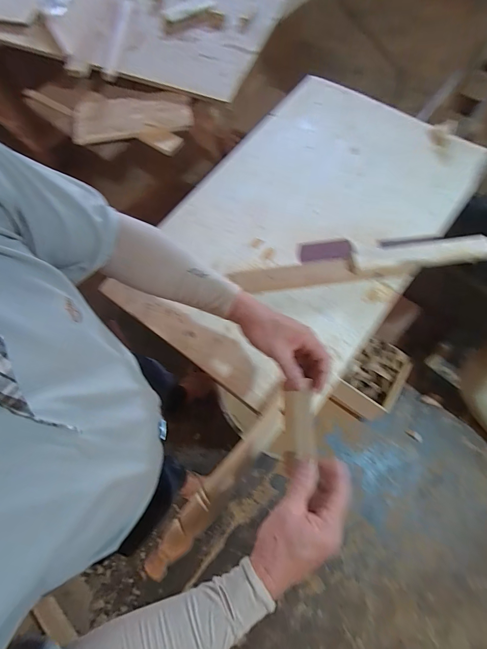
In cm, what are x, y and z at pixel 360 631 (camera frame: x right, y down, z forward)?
(42.2, 110.4, 119.0)

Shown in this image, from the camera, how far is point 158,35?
1.160 m

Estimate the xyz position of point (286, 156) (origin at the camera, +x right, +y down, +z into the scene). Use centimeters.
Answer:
(10.8, -42.4, 83.8)

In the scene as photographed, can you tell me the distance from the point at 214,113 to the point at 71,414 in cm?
136.6

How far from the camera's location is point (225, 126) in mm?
1317

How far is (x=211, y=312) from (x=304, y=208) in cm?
41.3

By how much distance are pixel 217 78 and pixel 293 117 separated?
1.191 feet

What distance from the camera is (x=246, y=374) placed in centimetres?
64.4

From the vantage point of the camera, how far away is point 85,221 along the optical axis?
39.8 centimetres

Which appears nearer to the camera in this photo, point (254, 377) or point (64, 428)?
point (64, 428)

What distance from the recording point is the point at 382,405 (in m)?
1.347

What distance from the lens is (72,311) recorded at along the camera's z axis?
1.154 feet

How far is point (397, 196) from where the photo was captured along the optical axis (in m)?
0.782

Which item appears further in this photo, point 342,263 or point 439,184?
point 439,184

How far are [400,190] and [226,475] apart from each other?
738 mm

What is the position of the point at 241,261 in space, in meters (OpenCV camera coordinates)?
(-0.004, -0.137, 0.721)

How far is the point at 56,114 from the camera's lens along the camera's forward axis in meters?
1.127

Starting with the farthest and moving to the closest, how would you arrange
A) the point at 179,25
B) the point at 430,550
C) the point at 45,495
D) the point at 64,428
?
the point at 430,550
the point at 179,25
the point at 64,428
the point at 45,495

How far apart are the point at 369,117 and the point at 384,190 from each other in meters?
0.229

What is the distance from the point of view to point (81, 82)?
1.168m

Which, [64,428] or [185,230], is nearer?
[64,428]

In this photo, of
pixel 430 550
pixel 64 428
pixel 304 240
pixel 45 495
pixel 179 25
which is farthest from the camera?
pixel 430 550

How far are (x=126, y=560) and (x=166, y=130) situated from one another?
158.4 cm
